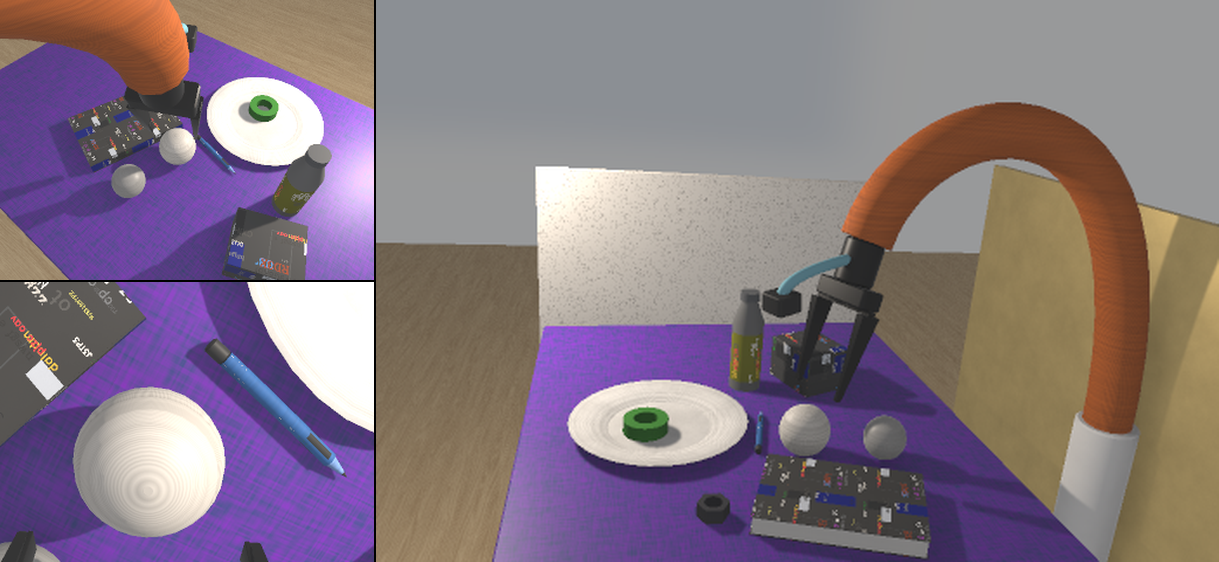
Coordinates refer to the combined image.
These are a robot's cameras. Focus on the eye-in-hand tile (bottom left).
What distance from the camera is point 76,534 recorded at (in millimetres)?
220

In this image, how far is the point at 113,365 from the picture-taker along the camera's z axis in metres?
0.201

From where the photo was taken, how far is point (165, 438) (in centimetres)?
14.9

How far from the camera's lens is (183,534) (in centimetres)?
22.5

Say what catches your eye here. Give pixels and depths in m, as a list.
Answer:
- pen (272,404): 0.203 m
- ball (148,461): 0.146 m
- plate (368,284): 0.199 m

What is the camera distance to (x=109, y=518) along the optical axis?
0.157 meters

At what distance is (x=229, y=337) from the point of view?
20.3 cm
